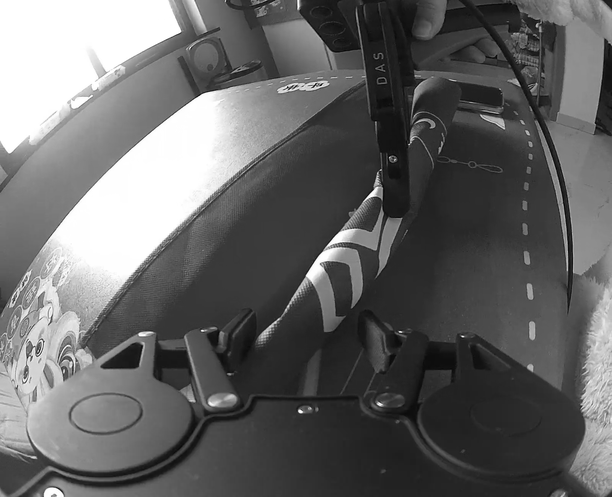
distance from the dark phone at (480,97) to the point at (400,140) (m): 0.257
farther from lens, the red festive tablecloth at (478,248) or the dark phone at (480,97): dark phone
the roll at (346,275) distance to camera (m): 0.163
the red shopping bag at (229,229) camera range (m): 0.191
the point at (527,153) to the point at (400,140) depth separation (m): 0.064
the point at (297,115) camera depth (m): 0.396
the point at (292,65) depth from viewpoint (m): 1.636
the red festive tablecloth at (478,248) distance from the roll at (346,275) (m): 0.101
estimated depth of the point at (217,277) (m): 0.181
